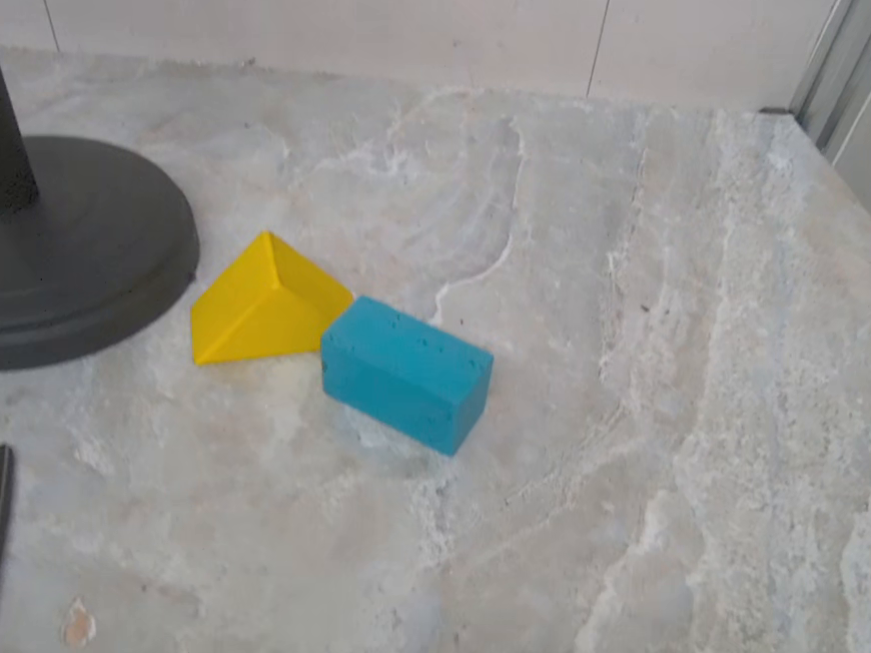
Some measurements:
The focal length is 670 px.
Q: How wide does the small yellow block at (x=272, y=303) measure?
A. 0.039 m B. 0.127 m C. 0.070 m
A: A
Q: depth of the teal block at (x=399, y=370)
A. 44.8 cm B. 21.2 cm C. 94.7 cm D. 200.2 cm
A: B
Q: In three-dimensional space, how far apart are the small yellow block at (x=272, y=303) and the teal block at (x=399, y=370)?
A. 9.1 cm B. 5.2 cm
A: B
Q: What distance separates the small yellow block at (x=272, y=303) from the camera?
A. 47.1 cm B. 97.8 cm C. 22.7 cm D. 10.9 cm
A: C
